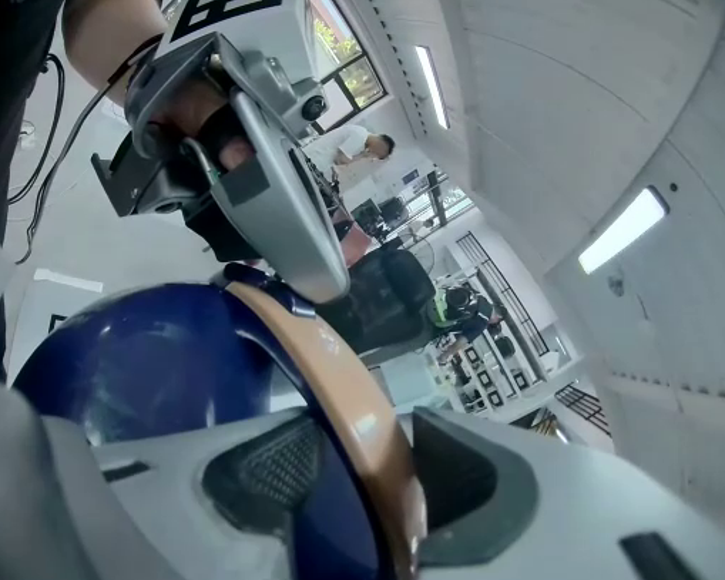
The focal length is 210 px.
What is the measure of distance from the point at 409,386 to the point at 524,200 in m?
2.62

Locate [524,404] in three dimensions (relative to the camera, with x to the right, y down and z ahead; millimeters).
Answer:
(2122, 1481, 2162)

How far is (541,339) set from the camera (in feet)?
19.29

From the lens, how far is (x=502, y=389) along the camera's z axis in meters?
2.23

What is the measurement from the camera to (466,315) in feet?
5.15

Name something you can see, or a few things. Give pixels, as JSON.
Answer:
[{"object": "blue lid", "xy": [130, 369]}, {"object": "tan band", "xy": [343, 398]}]

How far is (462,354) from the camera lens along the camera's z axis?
8.520ft

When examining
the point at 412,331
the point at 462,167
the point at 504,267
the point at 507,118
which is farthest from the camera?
the point at 504,267

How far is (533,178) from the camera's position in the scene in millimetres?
1814

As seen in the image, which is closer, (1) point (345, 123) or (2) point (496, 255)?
(1) point (345, 123)

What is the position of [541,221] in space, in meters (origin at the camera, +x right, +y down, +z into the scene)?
(2.152, -0.862, 2.072)

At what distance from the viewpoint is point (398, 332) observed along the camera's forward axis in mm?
954

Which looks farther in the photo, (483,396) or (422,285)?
(483,396)

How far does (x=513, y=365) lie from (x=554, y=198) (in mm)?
2024

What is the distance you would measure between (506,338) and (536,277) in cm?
108.2

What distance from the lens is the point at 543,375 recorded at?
81.97 inches

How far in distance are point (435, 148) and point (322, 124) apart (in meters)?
2.15

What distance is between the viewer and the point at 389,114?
10.829ft
